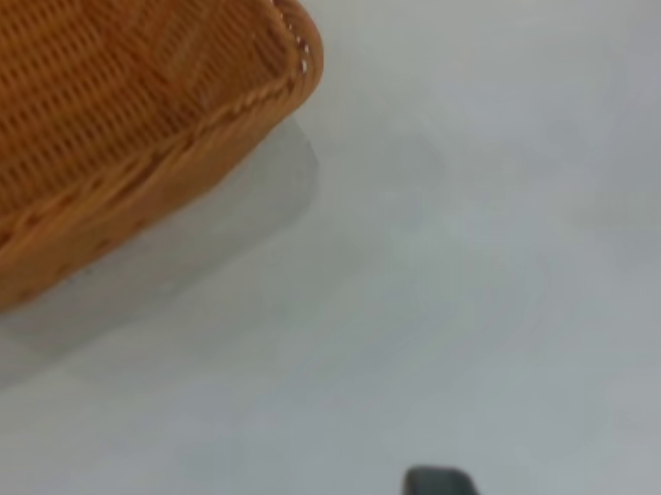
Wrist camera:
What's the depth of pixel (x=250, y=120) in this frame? about 39.9 cm
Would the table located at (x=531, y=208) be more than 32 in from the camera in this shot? no
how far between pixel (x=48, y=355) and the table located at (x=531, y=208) about 23.2 cm
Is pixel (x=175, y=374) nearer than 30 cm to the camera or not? no
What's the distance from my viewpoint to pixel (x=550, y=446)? about 44.6 cm
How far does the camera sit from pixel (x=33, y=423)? about 42.0 cm
